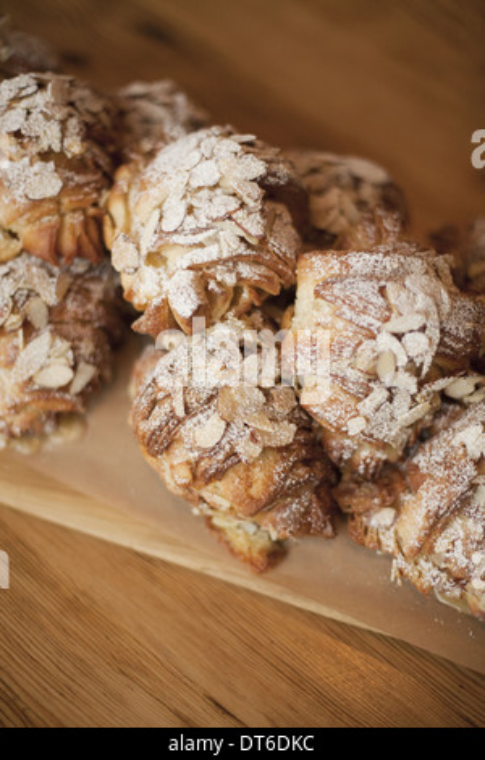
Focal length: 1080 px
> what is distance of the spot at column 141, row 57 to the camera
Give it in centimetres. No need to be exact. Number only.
56
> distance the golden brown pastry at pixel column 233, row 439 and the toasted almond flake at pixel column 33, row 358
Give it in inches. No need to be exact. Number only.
4
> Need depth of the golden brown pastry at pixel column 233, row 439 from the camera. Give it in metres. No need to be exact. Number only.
0.40
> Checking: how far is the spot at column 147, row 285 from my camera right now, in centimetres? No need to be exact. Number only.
41
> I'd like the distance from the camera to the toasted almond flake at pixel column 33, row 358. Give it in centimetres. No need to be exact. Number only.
44
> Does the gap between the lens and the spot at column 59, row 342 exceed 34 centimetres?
Yes
